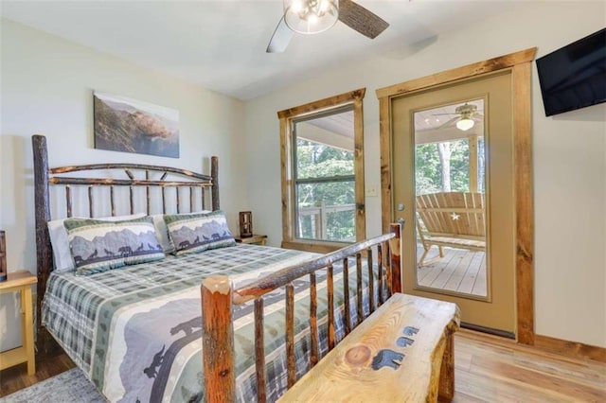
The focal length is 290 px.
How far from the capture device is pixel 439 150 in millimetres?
2443

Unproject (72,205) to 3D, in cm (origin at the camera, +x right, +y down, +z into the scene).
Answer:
(-189, 3, 234)

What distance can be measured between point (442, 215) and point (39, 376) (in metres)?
3.17

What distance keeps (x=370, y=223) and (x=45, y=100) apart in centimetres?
288

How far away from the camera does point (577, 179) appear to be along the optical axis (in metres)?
1.87

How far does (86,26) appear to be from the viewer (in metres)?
2.17

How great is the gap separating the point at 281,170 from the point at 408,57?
5.76 ft

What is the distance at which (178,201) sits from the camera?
3047 millimetres

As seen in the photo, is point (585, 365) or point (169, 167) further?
point (169, 167)

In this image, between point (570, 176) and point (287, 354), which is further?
point (570, 176)

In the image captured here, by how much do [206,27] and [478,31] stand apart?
209cm

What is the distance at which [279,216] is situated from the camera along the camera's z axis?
3498 millimetres

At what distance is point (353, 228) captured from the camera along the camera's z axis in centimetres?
296

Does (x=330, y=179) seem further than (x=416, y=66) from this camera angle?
Yes

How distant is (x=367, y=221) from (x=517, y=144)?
1.31 metres

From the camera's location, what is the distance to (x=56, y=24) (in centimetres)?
212

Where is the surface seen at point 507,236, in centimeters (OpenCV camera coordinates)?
(155, 26, 216)

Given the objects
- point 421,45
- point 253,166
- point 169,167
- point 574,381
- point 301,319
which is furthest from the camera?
point 253,166

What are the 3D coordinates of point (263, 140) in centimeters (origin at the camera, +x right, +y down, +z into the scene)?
(-50, -78, 362)

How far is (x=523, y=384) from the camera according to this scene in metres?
1.65

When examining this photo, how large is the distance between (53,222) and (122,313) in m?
1.34

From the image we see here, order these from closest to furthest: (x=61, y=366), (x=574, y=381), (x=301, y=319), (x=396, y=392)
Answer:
(x=396, y=392), (x=301, y=319), (x=574, y=381), (x=61, y=366)

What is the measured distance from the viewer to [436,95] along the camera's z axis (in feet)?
7.94
